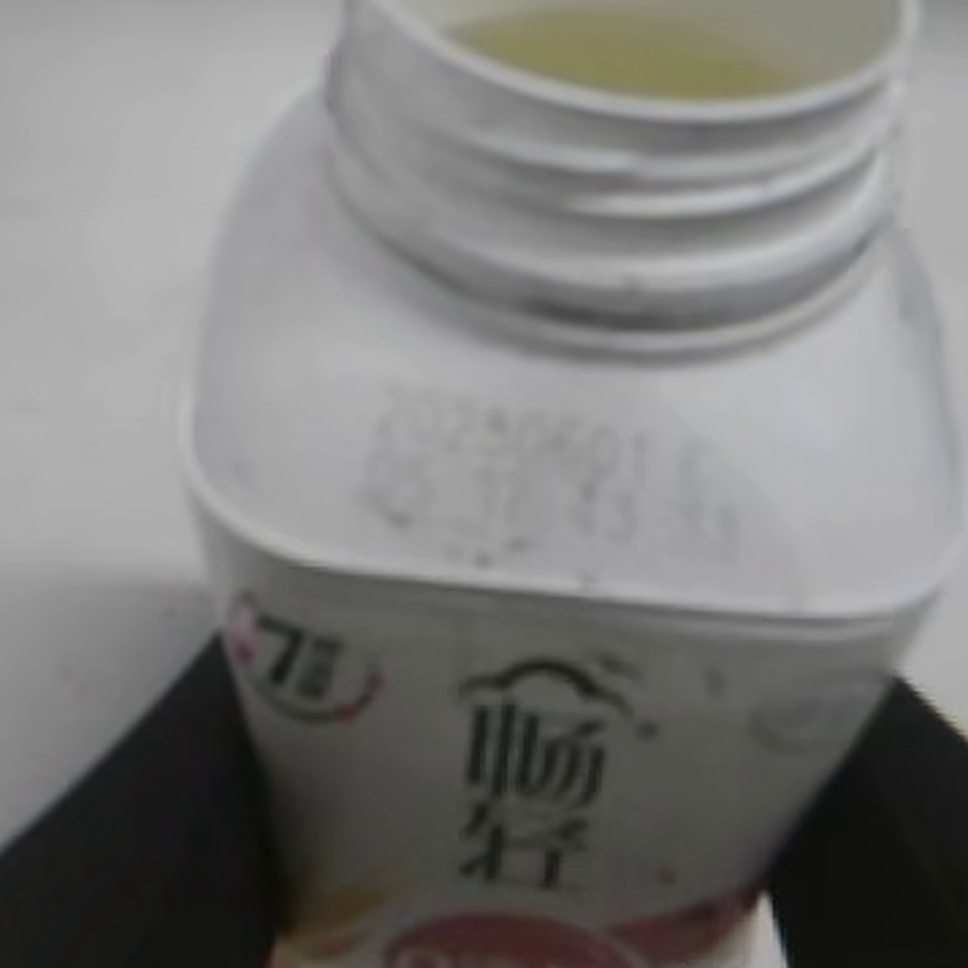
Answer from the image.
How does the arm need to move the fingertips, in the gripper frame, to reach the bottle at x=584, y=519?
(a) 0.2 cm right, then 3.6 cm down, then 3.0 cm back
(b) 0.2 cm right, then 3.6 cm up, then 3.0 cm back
(b)
